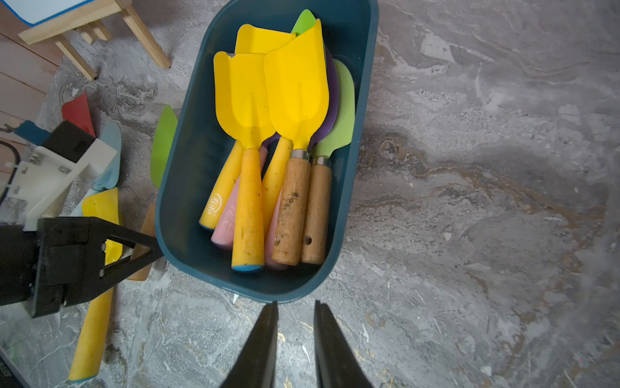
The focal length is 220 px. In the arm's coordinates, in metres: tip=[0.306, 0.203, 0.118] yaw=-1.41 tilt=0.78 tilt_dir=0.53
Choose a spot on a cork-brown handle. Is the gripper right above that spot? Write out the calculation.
Cork-brown handle: at (319, 189)
Where the gripper would land: (339, 283)
Gap right in the image ≈ -0.008 m
Gap up in the image ≈ 0.073 m
Image right, in the arm's axes = (cos(yaw), sin(yaw)) = (cos(-1.41), sin(-1.41)) = (0.160, -0.987)
Image up, in the arm's axes = (-sin(yaw), cos(yaw)) = (0.987, 0.160)
Move = gap right × image right + gap up × image up = -0.008 × (0.160, -0.987) + 0.073 × (0.987, 0.160) = (0.071, 0.020) m
Goal = tip + move = (0.306, 0.203) + (0.071, 0.020) = (0.377, 0.223) m
Length of the move = √(0.071² + 0.020²) = 0.074 m
Lined up (within 0.02 m)? 0.074 ≥ 0.02, so no
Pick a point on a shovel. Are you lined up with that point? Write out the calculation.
Shovel: at (242, 112)
Where the gripper would land: (339, 283)
Gap right in the image ≈ -0.083 m
Gap up in the image ≈ 0.150 m
Image right, in the arm's axes = (cos(yaw), sin(yaw)) = (cos(-1.41), sin(-1.41)) = (0.160, -0.987)
Image up, in the arm's axes = (-sin(yaw), cos(yaw)) = (0.987, 0.160)
Move = gap right × image right + gap up × image up = -0.083 × (0.160, -0.987) + 0.150 × (0.987, 0.160) = (0.135, 0.106) m
Goal = tip + move = (0.306, 0.203) + (0.135, 0.106) = (0.441, 0.309) m
Length of the move = √(0.135² + 0.106²) = 0.172 m
Lined up (within 0.02 m)? 0.172 ≥ 0.02, so no
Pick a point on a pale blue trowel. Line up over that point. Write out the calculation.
Pale blue trowel: at (106, 181)
Where the gripper would land: (339, 283)
Gap right in the image ≈ -0.325 m
Gap up in the image ≈ 0.115 m
Image right, in the arm's axes = (cos(yaw), sin(yaw)) = (cos(-1.41), sin(-1.41)) = (0.160, -0.987)
Image up, in the arm's axes = (-sin(yaw), cos(yaw)) = (0.987, 0.160)
Move = gap right × image right + gap up × image up = -0.325 × (0.160, -0.987) + 0.115 × (0.987, 0.160) = (0.062, 0.339) m
Goal = tip + move = (0.306, 0.203) + (0.062, 0.339) = (0.368, 0.542) m
Length of the move = √(0.062² + 0.339²) = 0.345 m
Lined up before the move (within 0.02 m)? 0.345 ≥ 0.02, so no
